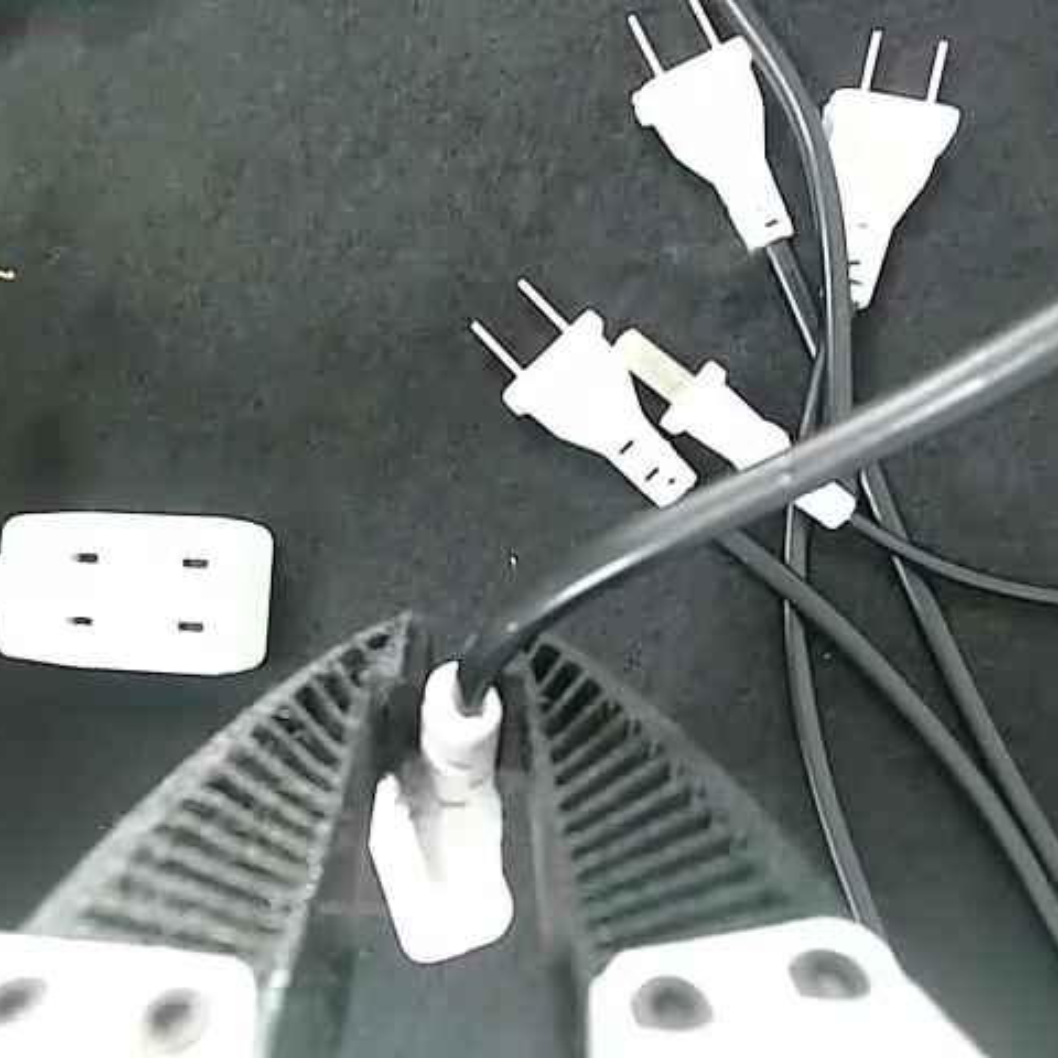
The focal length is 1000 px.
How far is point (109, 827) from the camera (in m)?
0.20
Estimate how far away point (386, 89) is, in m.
0.21
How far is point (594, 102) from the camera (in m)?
0.20
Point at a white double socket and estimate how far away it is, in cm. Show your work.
Position in the image: (133, 594)
Edges: (120, 669), (127, 515)
Span in pixels = sqrt((127 - 120)^2 + (669 - 515)^2) = 154 px
Real span: about 2.9 cm
Distance = focal length * real span / span in pixels = 1000 * 2.9 / 154 = 18.8 cm
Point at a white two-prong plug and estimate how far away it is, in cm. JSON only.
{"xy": [439, 871], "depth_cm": 13.1}
